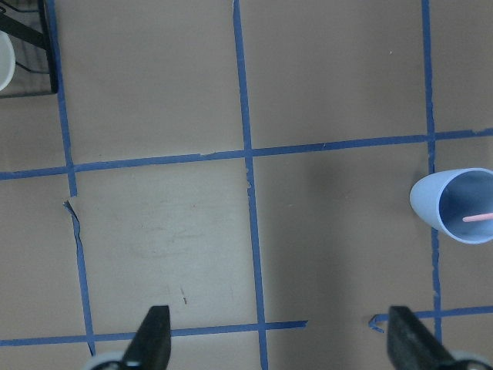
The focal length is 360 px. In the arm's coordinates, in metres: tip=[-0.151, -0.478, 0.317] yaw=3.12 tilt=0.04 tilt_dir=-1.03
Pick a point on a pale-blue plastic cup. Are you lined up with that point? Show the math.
Pale-blue plastic cup: pixel (435, 189)
Going straight down, the gripper lands at: (263, 212)
Offset right in the image ~ 0.186 m
Offset up in the image ~ 0.036 m
Image right, in the arm's axes = (cos(yaw), sin(yaw)) = (cos(3.12), sin(3.12)) = (-1.000, 0.022)
Image up, in the arm's axes = (-sin(yaw), cos(yaw)) = (-0.022, -1.000)
Move = offset right * image right + offset up * image up = 0.186 * (-1.000, 0.022) + 0.036 * (-0.022, -1.000) = (-0.187, -0.032) m
New position = tip + move = (-0.151, -0.478) + (-0.187, -0.032) = (-0.338, -0.510) m
Length of the move = sqrt((-0.187)**2 + (-0.032)**2) = 0.190 m
Lined up (within 0.02 m)? 0.190 >= 0.02, so no
